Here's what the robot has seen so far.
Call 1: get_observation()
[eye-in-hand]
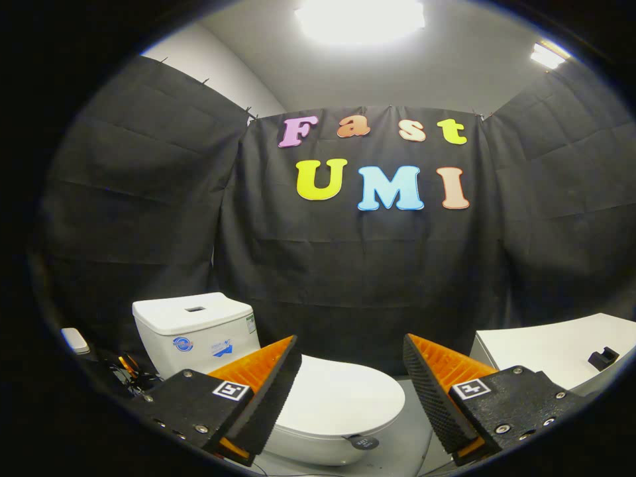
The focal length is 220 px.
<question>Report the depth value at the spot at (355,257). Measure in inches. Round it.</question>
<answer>45 inches</answer>
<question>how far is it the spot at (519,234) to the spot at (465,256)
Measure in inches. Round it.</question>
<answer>14 inches</answer>
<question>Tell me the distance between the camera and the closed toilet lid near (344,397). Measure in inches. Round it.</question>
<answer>14 inches</answer>
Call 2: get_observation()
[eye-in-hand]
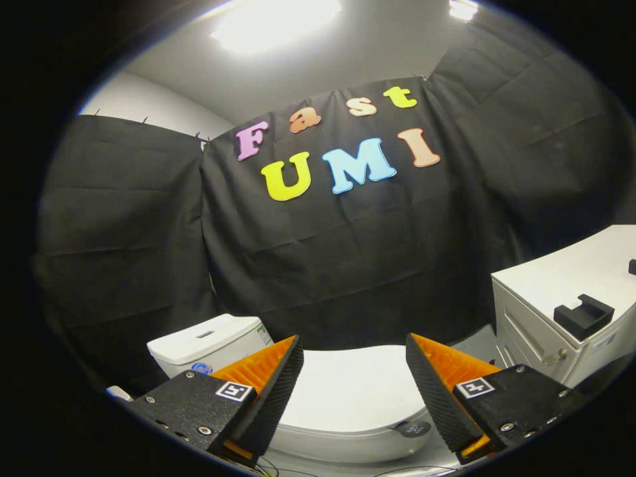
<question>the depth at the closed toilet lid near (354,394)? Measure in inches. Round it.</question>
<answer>13 inches</answer>
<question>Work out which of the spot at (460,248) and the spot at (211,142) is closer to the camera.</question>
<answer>The spot at (460,248)</answer>
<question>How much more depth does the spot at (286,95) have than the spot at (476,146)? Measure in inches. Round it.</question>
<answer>61 inches</answer>
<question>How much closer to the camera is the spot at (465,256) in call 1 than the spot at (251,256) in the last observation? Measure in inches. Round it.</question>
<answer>11 inches</answer>
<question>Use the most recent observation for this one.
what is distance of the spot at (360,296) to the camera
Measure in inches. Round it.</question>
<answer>42 inches</answer>
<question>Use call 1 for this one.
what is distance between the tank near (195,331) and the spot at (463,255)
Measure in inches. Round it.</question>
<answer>49 inches</answer>
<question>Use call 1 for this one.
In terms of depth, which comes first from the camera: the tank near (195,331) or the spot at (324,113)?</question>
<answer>The tank near (195,331)</answer>
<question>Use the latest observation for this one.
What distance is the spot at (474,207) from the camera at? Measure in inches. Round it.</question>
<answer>37 inches</answer>
